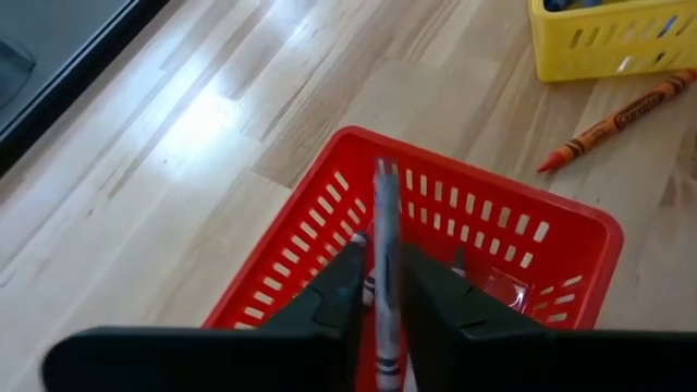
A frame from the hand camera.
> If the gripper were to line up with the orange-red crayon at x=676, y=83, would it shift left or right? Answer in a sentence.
To center on the orange-red crayon at x=676, y=83, the arm must translate right.
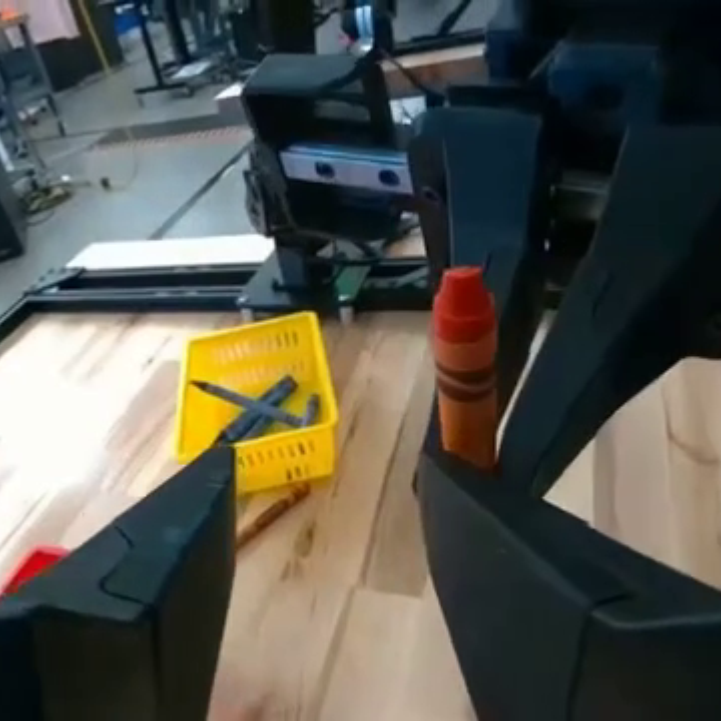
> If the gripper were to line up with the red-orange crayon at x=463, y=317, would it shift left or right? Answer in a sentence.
To center on the red-orange crayon at x=463, y=317, the arm must translate right.
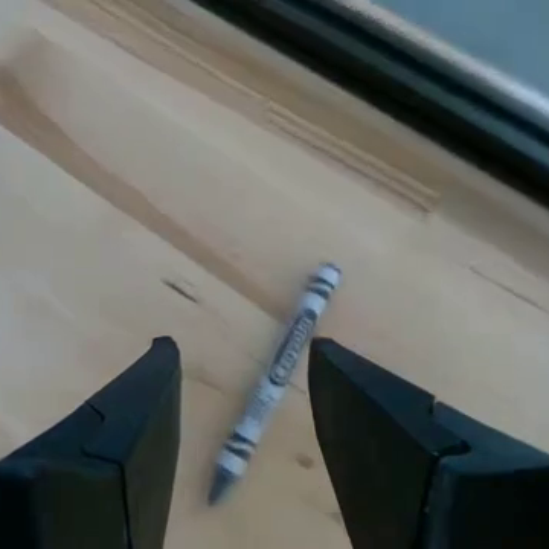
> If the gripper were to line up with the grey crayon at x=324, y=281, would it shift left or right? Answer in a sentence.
To center on the grey crayon at x=324, y=281, the arm must translate right.
